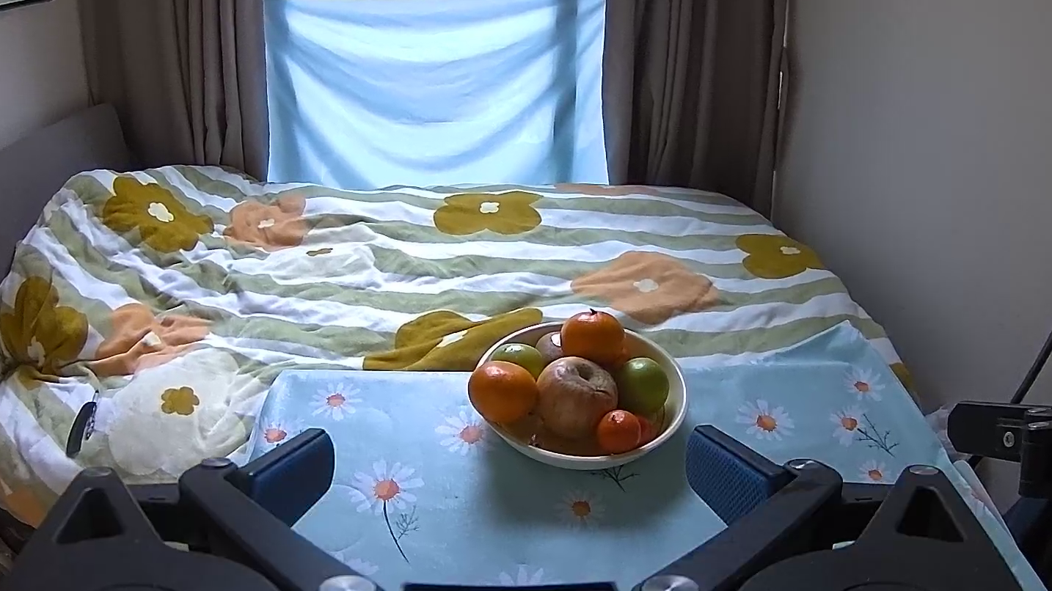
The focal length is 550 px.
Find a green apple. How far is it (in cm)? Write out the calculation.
Position in the image: (641, 381)
Edge pixels: (639, 357), (647, 415)
Size in the image = √((647 - 639)² + (415 - 357)²) = 59 px
Real size ≈ 5.4 cm
Distance from the camera = focal length · real size / size in the image = 550 · 5.4 / 59 = 50.3 cm
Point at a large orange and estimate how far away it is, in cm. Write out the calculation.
Position in the image: (502, 391)
Edge pixels: (468, 392), (537, 392)
Size in the image = 537 - 468 = 69 px
Real size ≈ 5.7 cm
Distance from the camera = focal length · real size / size in the image = 550 · 5.7 / 69 = 45.4 cm
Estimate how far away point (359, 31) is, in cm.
153.7
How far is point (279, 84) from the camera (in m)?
1.597
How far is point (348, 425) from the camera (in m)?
0.498
